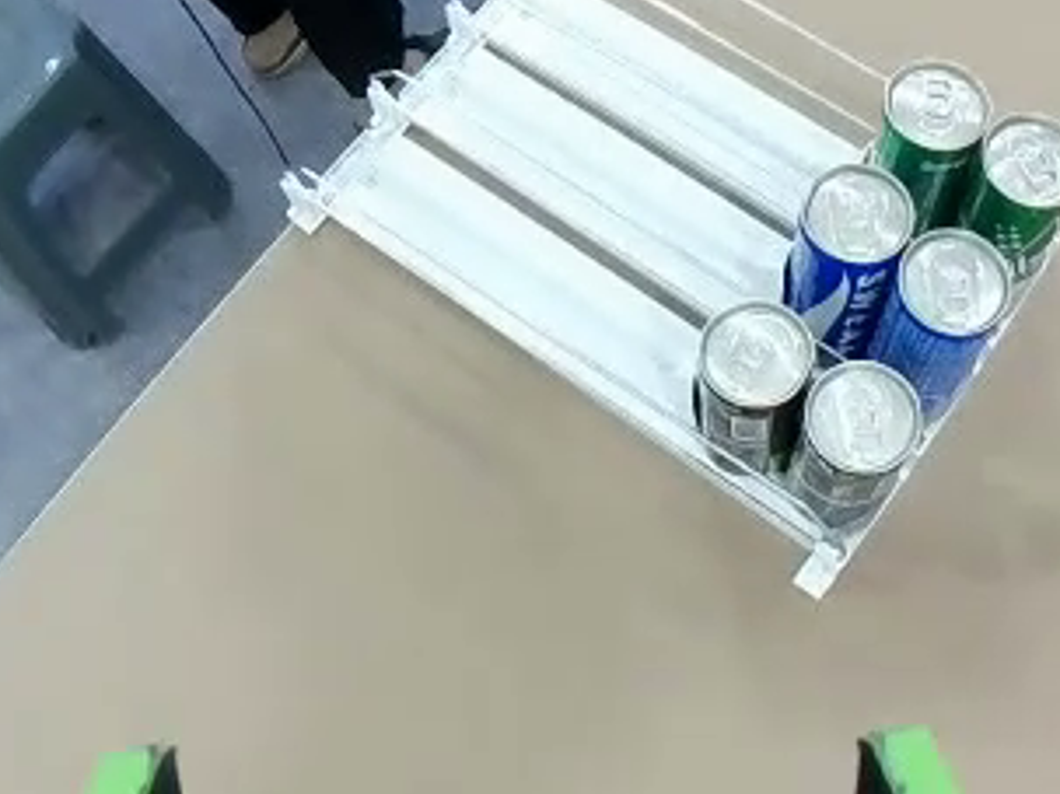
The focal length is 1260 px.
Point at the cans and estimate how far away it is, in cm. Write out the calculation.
Location: (883, 271)
Edge pixels: (794, 238), (892, 275)
Size in pixels = sqrt((892 - 794)**2 + (275 - 238)**2) = 105 px
Physical size ~ 4.7 cm
Distance from the camera = focal length * physical size / size in pixels = 1260 * 4.7 / 105 = 56.4 cm
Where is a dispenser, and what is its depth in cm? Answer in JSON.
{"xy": [554, 166], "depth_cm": 73.2}
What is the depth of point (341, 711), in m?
0.640
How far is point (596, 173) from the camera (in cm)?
72.8
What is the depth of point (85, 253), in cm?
174.7
